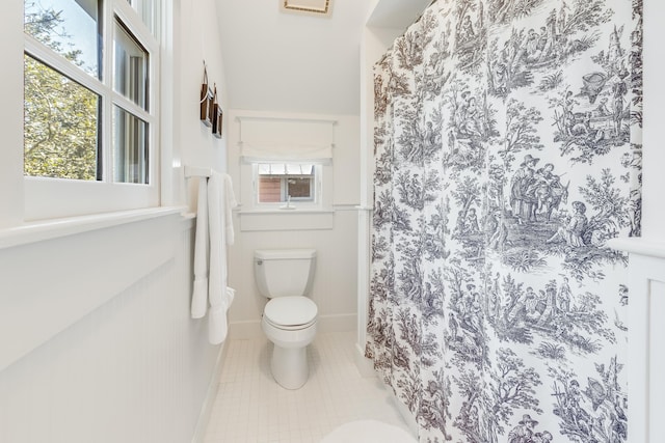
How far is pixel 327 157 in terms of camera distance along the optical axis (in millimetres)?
2627

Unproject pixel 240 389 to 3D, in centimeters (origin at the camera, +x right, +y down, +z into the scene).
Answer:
(-55, 101, 193)

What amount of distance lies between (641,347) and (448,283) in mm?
652

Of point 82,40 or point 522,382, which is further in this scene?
point 522,382

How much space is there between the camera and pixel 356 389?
1932mm

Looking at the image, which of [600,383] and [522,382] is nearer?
[600,383]

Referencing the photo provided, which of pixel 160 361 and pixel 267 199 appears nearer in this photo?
pixel 160 361

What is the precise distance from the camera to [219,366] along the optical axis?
2.03m

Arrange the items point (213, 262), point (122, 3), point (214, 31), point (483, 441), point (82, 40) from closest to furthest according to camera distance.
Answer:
point (82, 40) → point (122, 3) → point (483, 441) → point (213, 262) → point (214, 31)

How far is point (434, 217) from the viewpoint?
131 centimetres

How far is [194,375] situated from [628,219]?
60.2 inches

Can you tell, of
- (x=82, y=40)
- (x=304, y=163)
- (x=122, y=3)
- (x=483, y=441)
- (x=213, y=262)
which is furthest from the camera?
(x=304, y=163)

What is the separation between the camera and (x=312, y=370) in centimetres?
214

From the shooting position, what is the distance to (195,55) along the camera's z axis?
142 centimetres

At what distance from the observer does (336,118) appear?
104 inches

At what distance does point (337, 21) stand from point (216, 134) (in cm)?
106

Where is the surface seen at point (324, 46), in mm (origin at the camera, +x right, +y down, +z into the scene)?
(-53, -1188, 2178)

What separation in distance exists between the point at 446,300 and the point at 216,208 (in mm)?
966

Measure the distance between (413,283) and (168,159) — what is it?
1.15 meters

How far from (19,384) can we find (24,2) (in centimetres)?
51

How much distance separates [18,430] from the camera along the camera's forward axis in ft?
1.31

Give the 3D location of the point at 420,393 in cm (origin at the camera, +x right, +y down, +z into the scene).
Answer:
(39, 77, 143)

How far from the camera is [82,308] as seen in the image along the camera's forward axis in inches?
20.4
